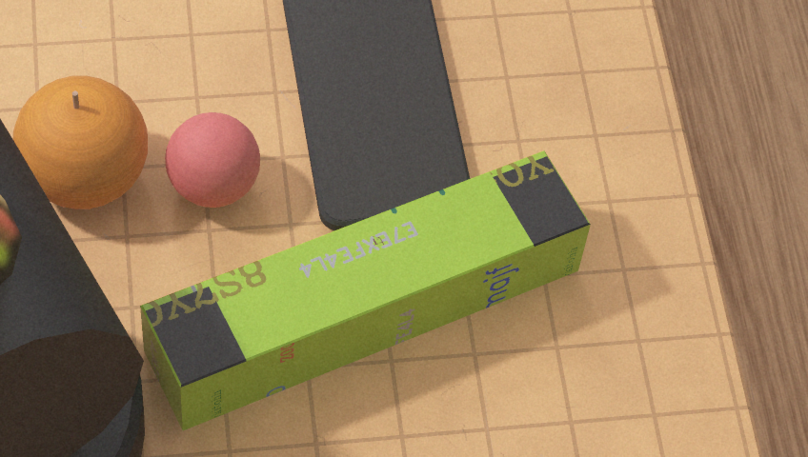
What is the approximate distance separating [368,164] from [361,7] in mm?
91

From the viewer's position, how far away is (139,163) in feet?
3.076

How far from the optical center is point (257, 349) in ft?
2.886

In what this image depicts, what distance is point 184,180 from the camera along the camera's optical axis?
0.937 m

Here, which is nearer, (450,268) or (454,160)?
(450,268)

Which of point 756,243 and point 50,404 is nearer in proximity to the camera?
point 50,404

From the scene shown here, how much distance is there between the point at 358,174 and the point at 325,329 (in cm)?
10.6

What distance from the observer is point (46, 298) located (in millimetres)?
753

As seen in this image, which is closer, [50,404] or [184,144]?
[50,404]

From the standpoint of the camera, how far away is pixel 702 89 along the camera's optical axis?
2.008m

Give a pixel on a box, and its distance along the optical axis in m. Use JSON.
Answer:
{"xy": [362, 288], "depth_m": 0.898}

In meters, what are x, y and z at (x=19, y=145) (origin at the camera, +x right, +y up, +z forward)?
(-0.169, 0.037, 0.928)

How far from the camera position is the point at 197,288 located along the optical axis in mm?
893

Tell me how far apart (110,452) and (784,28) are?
1324 millimetres

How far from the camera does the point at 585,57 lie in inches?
40.29

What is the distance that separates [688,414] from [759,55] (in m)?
1.159

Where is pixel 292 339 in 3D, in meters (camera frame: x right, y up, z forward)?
(-0.046, -0.046, 0.883)

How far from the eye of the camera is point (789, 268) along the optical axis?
75.14 inches
